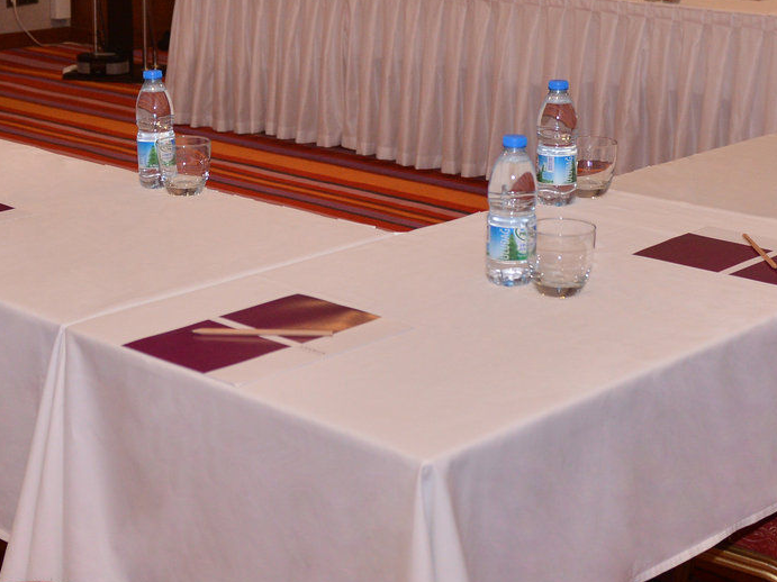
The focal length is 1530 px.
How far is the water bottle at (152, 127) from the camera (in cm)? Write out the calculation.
Edge pixels: (153, 66), (157, 188)
True size ≈ 21.1 cm
Size in pixels = sqrt((157 - 153)^2 + (188 - 66)^2) = 122 px
Depth = focal length * true size / size in pixels = 1530 * 21.1 / 122 = 264.6 cm
